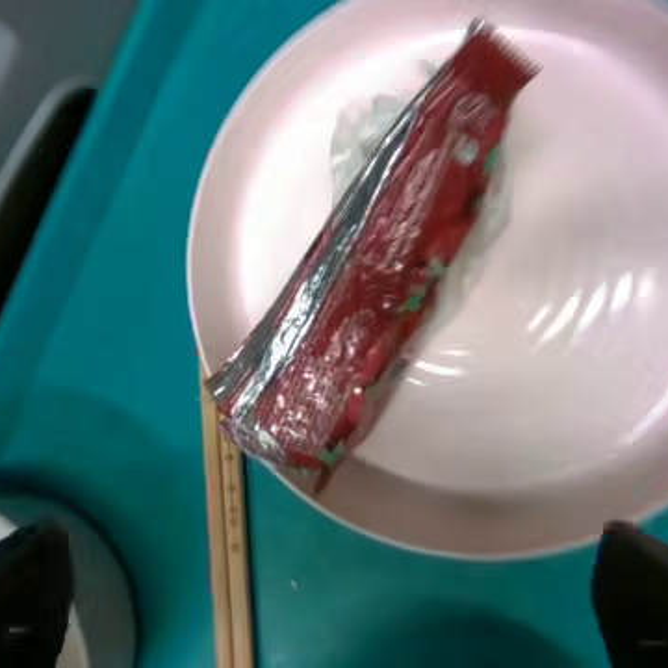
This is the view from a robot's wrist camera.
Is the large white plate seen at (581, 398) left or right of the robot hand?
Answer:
Right
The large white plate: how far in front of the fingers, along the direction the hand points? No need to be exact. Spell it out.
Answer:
Ninety-five millimetres
